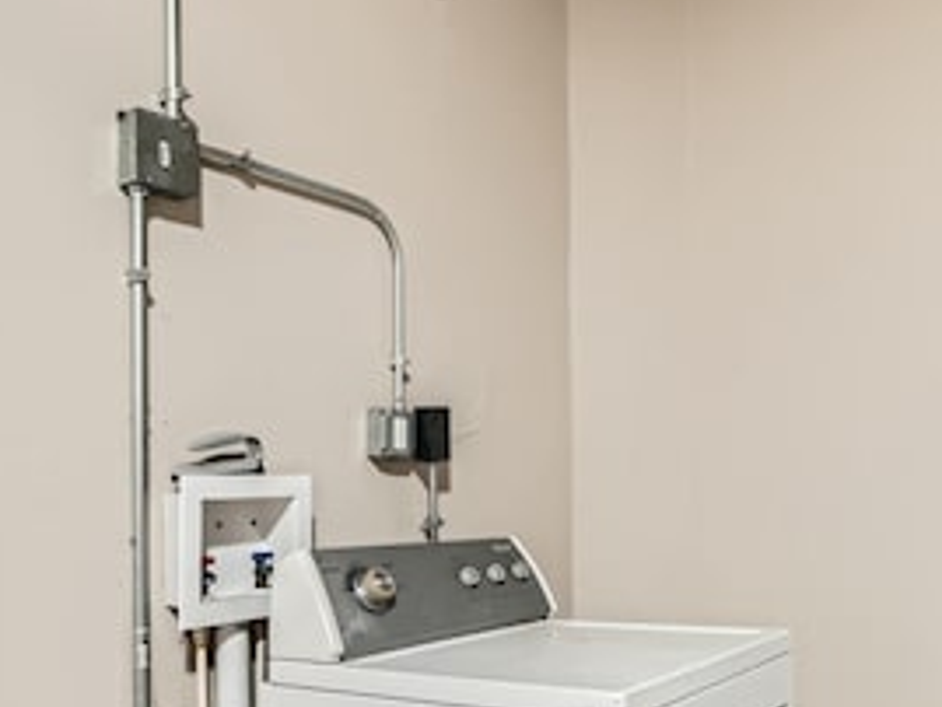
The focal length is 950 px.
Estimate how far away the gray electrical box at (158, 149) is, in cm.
138.4
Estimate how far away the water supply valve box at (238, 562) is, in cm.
150.9
